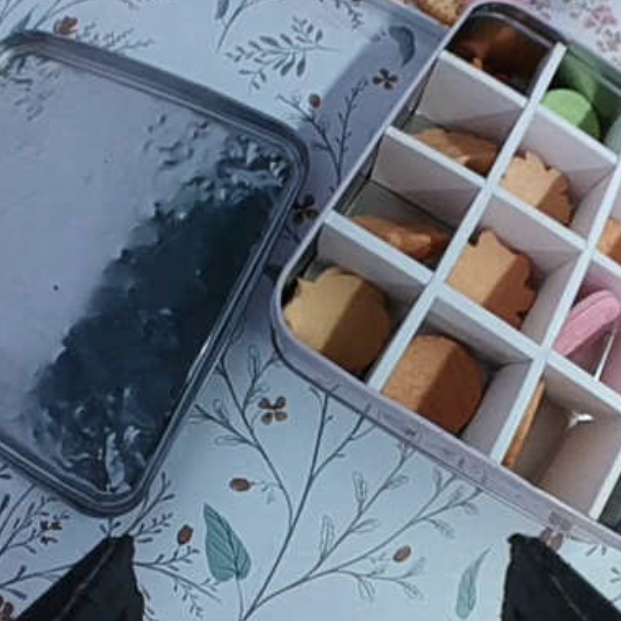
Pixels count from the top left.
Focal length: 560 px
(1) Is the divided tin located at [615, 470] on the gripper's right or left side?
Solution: right
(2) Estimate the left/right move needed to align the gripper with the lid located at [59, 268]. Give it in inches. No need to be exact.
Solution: left by 4
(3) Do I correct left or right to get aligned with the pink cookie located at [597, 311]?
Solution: right
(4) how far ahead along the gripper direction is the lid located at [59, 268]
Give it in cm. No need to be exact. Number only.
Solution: 14
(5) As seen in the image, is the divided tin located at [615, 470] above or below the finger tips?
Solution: above
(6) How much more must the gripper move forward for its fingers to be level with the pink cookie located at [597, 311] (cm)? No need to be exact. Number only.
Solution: 11
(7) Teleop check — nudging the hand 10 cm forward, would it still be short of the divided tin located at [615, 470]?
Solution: no
